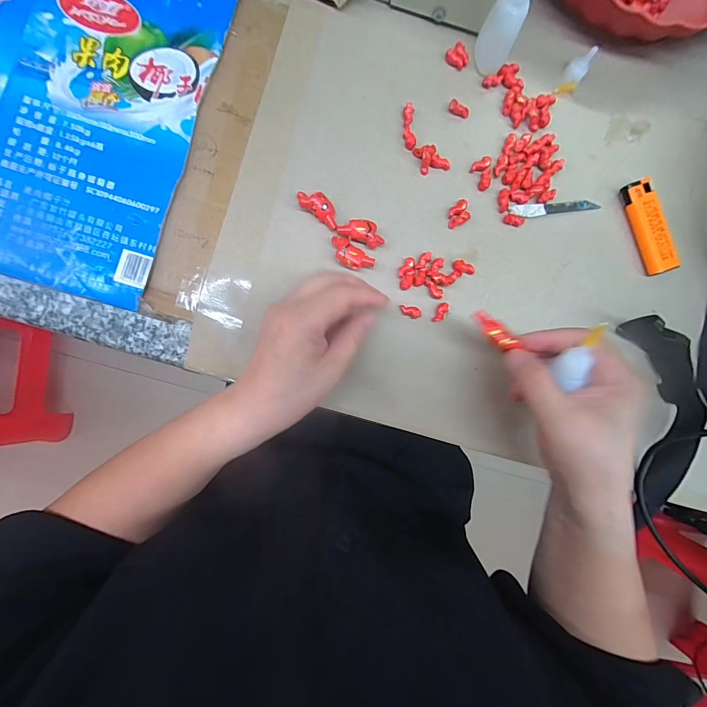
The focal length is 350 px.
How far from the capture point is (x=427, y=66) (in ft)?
0.98

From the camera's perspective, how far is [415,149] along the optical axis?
0.960ft

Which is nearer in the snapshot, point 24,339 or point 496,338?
point 496,338

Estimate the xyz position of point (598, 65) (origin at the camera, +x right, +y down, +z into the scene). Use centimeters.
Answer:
(21.8, -25.6, 30.9)

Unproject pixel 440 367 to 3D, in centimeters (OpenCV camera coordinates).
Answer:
(7.5, 1.2, 30.0)

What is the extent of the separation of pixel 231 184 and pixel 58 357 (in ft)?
3.10

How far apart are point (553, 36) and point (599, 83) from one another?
59 mm

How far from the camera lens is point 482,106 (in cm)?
30.2

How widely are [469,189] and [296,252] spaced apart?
6.25 inches

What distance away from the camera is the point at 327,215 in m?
0.28

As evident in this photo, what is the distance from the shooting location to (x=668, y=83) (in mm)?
319

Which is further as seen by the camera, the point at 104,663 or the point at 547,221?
the point at 547,221

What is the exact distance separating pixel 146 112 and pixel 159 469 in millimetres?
275

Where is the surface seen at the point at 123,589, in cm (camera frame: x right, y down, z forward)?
(-12.4, 12.7, 18.7)

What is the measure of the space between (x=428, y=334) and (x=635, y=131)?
262 mm

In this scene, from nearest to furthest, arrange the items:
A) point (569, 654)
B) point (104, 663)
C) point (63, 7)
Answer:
1. point (104, 663)
2. point (569, 654)
3. point (63, 7)

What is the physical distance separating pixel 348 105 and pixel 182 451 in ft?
0.98

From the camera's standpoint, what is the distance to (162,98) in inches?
10.96

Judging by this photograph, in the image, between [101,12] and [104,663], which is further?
[101,12]

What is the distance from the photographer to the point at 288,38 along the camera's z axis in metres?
0.29

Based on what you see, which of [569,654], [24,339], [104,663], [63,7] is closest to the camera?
[104,663]

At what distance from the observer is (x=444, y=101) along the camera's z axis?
0.980 feet

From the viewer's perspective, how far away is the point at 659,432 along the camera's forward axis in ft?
1.00
